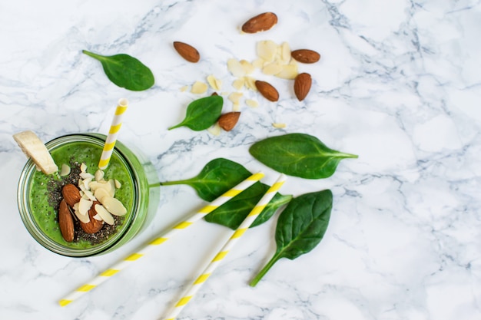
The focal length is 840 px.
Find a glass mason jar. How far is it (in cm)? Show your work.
Pixel: (117, 169)
Opposite edges: (18, 207), (158, 181)
Apparent span = sqrt((158 - 18)^2 + (207 - 181)^2) = 142 px
True span ≈ 9.7 cm
Distance from the camera = focal length * true span / apparent span = 840 * 9.7 / 142 = 57.4 cm
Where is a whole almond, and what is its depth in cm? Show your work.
Pixel: (65, 222)
Opposite edges: (62, 199), (69, 242)
Apparent span = sqrt((69 - 62)^2 + (242 - 199)^2) = 44 px
True span ≈ 2.9 cm
Distance from the camera = focal length * true span / apparent span = 840 * 2.9 / 44 = 55.4 cm
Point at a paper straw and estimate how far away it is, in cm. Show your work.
Pixel: (161, 239)
Opposite edges: (60, 304), (263, 173)
Apparent span = sqrt((263 - 60)^2 + (304 - 173)^2) = 242 px
True span ≈ 17.5 cm
Distance from the camera = focal length * true span / apparent span = 840 * 17.5 / 242 = 60.7 cm
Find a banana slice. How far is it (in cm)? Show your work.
Pixel: (36, 151)
Opposite edges: (19, 133), (54, 172)
Apparent span = sqrt((54 - 19)^2 + (172 - 133)^2) = 52 px
True span ≈ 3.5 cm
Distance from the camera = focal length * true span / apparent span = 840 * 3.5 / 52 = 56.5 cm
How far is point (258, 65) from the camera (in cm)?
63.2
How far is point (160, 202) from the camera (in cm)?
63.5
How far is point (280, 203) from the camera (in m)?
0.626
